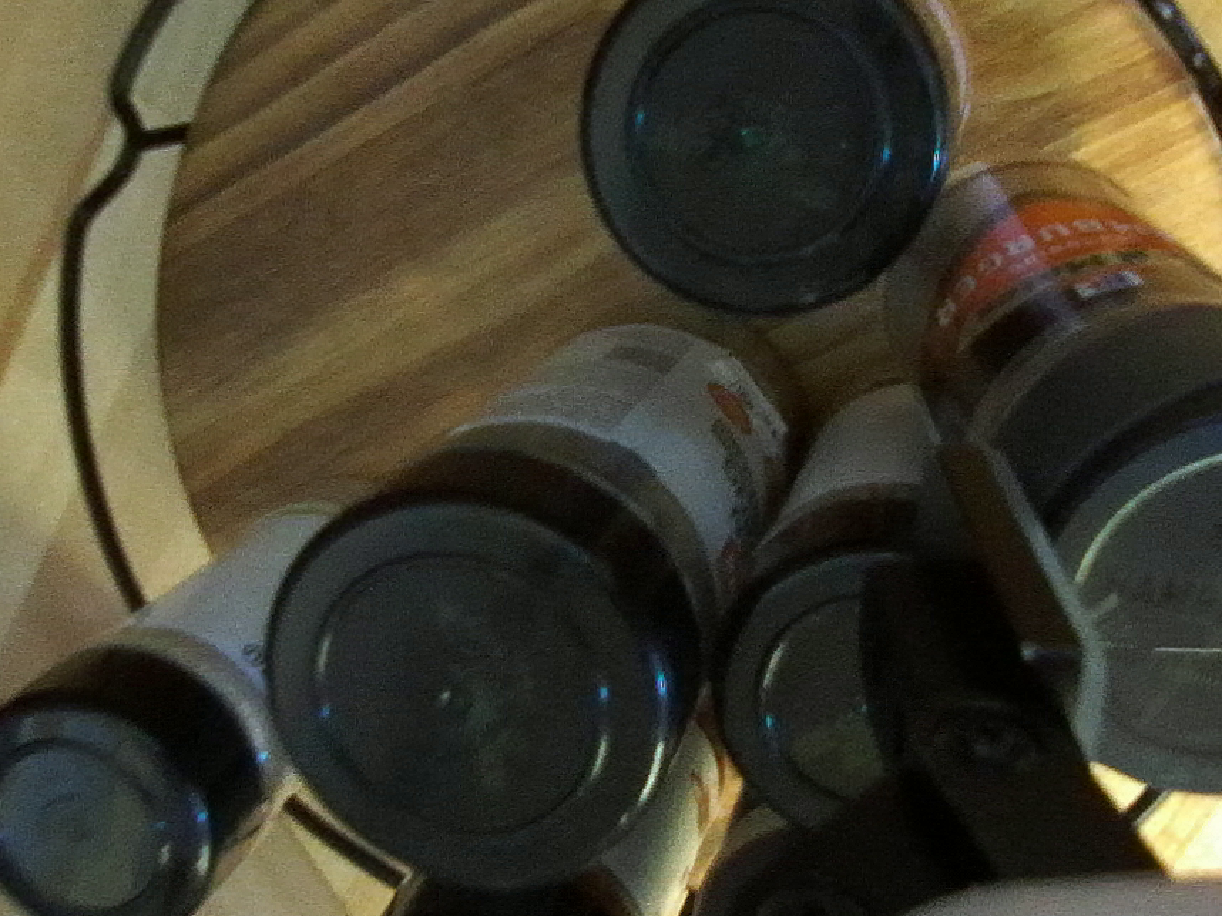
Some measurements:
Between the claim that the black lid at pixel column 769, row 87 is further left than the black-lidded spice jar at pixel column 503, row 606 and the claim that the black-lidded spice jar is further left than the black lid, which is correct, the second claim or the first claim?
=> the second claim
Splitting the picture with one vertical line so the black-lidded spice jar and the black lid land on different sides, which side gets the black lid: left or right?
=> right
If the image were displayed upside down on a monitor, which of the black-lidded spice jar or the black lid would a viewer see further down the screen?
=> the black lid
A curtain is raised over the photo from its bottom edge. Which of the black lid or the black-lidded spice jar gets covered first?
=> the black-lidded spice jar
